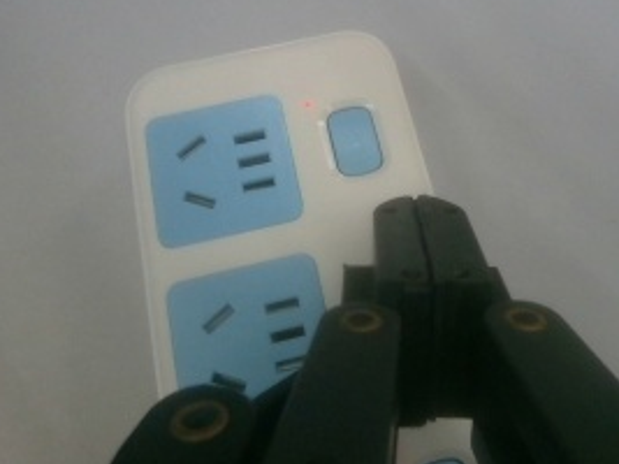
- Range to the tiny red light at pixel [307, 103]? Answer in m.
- 0.128 metres
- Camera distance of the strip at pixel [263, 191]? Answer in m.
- 0.121 metres
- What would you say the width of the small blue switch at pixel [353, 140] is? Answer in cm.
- 1.1 centimetres
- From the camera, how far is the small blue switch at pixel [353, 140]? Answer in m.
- 0.125 metres
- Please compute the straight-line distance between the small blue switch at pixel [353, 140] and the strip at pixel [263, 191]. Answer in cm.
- 2.5 centimetres
